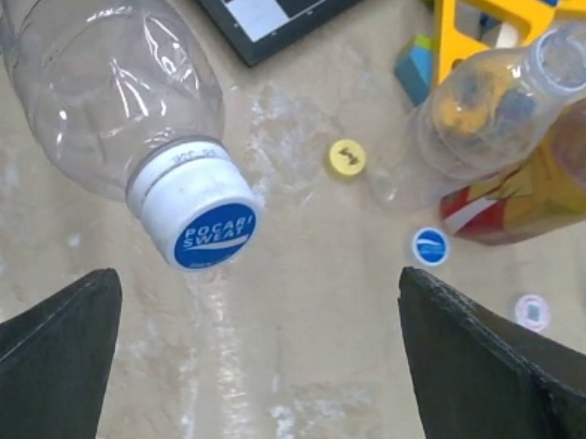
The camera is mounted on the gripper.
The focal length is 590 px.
**With x increasing rightward in the image, would sorting the list [the yellow cap near (347, 157), the white cap near (190, 199)] by ascending x leave it unchanged?**
no

**If a flash went off at the camera, which object would its light reach first, the bottle near (111, 75) or the yellow cap near (347, 157)?**
the bottle

**Should a rope on the white cap near (190, 199) be pulled leftwards to centre it in the frame?**
no

**Which side of the image centre is crowded by the bottle near (111, 75), right or left?**
left

**If the gripper always grabs whichever remaining object is closest to the camera, would it grab the bottle near (111, 75) later than the yellow cap near (347, 157)?**
no

**With pixel x growing to the right, is the x of the bottle near (111, 75) minus the x of the yellow cap near (347, 157) negative or positive?**
negative

